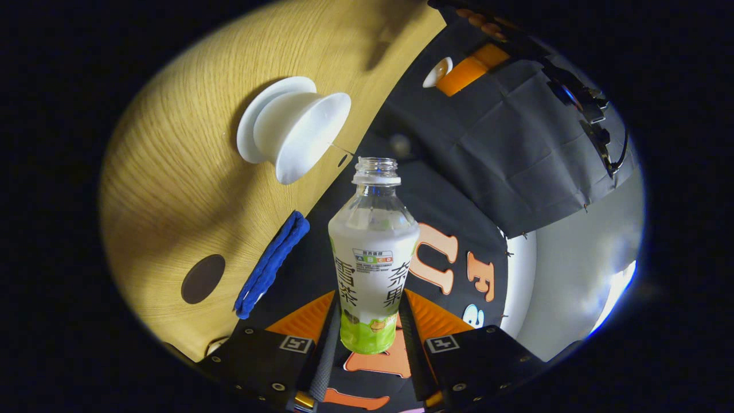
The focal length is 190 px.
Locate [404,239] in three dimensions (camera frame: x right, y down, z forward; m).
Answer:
(0.018, 0.016, 0.091)

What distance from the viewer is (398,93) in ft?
2.369

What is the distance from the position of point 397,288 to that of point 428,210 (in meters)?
0.763

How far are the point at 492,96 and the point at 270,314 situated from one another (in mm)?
1385

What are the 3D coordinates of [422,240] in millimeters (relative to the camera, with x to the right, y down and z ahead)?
(219, 130, 719)

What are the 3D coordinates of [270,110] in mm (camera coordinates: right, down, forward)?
(-56, -66, 80)

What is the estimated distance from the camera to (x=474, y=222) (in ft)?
3.237

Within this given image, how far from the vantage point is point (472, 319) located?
2.175 ft

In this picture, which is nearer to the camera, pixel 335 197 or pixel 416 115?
pixel 335 197

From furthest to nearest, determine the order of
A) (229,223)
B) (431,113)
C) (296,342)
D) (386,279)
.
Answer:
(431,113), (229,223), (386,279), (296,342)

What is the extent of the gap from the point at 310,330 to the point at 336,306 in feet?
0.127

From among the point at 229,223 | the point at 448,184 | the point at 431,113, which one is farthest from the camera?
the point at 448,184

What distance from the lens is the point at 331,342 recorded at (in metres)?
0.078

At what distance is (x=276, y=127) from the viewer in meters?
0.080

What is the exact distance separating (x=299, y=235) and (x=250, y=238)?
0.170 metres

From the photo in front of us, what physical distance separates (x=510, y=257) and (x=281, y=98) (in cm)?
177.0

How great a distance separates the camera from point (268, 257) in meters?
0.337

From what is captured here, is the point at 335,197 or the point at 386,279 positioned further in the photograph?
the point at 335,197

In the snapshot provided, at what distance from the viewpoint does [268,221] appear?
26.8 cm

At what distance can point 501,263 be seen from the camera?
105.2 centimetres

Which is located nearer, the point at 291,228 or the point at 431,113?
the point at 291,228

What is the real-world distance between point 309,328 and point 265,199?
0.624 ft

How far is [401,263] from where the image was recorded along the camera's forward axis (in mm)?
96
